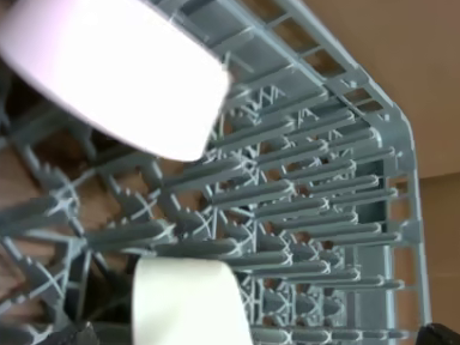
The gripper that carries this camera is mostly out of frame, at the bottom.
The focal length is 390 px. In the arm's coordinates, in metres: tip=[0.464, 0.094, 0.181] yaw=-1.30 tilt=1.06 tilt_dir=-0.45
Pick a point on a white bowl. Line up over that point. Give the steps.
White bowl: at (110, 71)
Going straight down, the gripper lands at: (5, 324)
Gap right in the image ≈ -0.009 m, after correcting for the viewing angle (in raw pixels, the point is right of the landing spot)
Gap up in the image ≈ 0.107 m
Image right, in the arm's axes = (cos(yaw), sin(yaw)) = (cos(-1.30), sin(-1.30)) = (0.267, -0.964)
Image up, in the arm's axes = (-sin(yaw), cos(yaw)) = (0.964, 0.267)
Move = gap right * image right + gap up * image up = -0.009 * (0.267, -0.964) + 0.107 * (0.964, 0.267) = (0.101, 0.037) m
Target = tip + move = (0.464, 0.094) + (0.101, 0.037) = (0.565, 0.131) m
Length of the move = sqrt(0.101^2 + 0.037^2) = 0.108 m
Already lined up (within 0.02 m)? 0.108 >= 0.02, so no
